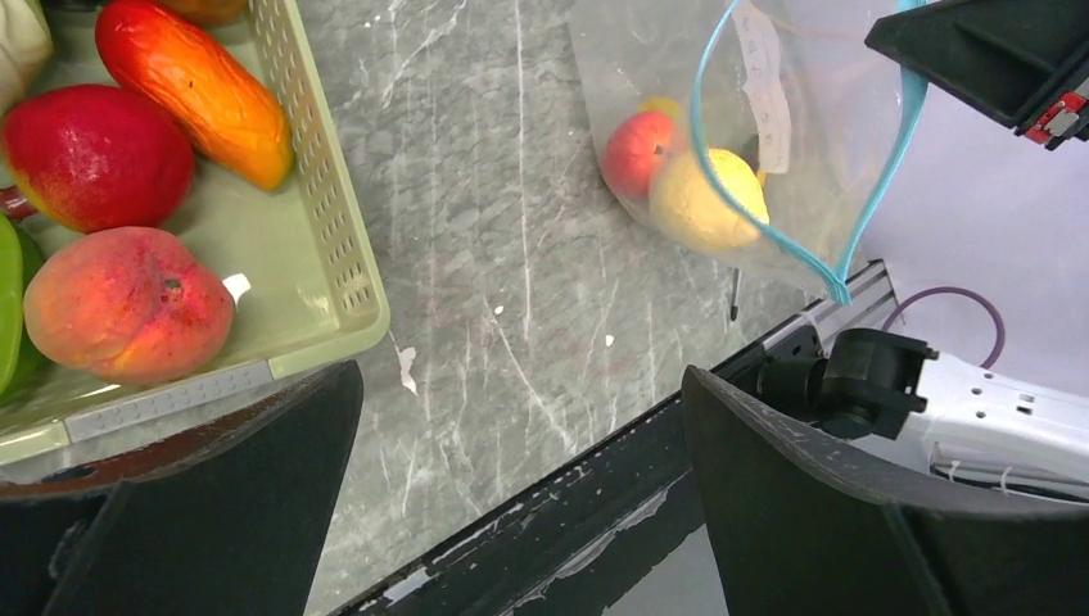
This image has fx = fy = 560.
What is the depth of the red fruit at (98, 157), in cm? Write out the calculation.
True span ≈ 6.9 cm
Endpoints: (91, 83), (106, 229)
Span in the image = √((106 - 91)² + (229 - 83)²) = 147 px
Distance = focal length · true span / span in the image = 560 · 6.9 / 147 = 26.3 cm
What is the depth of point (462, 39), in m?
0.436
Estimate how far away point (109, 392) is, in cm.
29.6
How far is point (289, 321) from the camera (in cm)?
34.8
